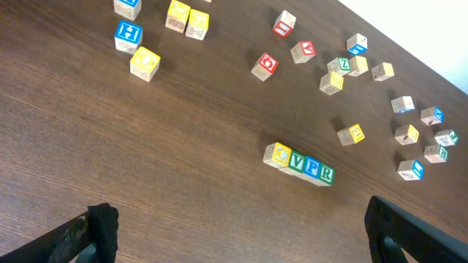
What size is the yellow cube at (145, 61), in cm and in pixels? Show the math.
Real span ≈ 4.0 cm
Edges: (137, 76), (151, 52)
Span in pixels = √((151 - 137)² + (76 - 52)²) = 28 px
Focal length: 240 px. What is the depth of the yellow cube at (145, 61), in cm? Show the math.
Depth = focal length × real span / span in pixels = 240 × 4.0 / 28 = 34.3 cm
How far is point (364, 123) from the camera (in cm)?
51.2
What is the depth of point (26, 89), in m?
0.286
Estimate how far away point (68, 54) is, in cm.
31.4
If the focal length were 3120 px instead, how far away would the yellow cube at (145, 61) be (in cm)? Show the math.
Depth = focal length × real span / span in pixels = 3120 × 4.0 / 28 = 445.7 cm
